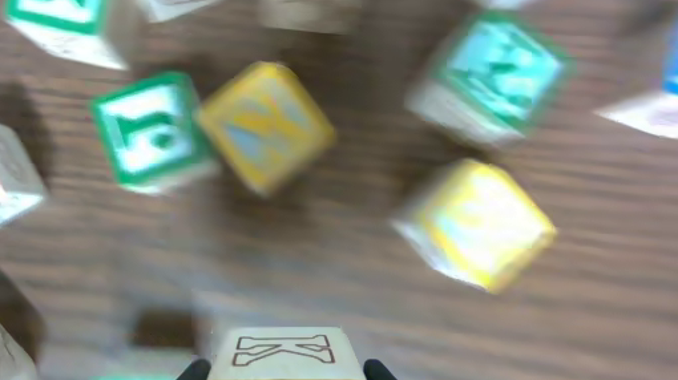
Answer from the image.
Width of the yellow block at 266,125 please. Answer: Approximately 32 mm.
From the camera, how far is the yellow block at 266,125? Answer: Approximately 135 mm.
